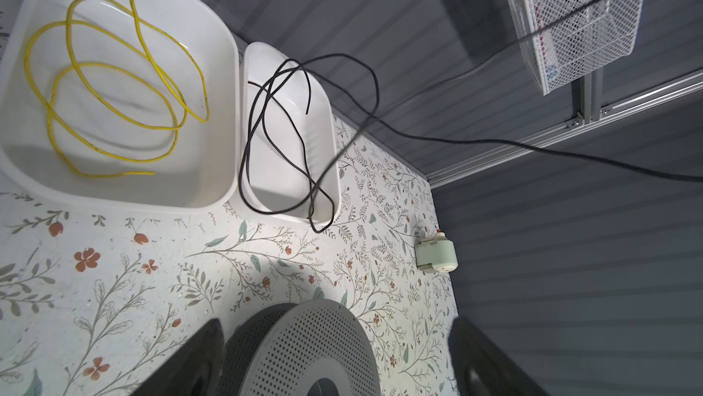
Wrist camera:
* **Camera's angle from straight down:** 56 deg
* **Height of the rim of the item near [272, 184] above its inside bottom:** 0.063 m
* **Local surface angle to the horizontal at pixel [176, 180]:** 1 deg
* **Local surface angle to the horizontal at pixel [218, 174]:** 80 deg
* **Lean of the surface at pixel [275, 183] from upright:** 90 deg
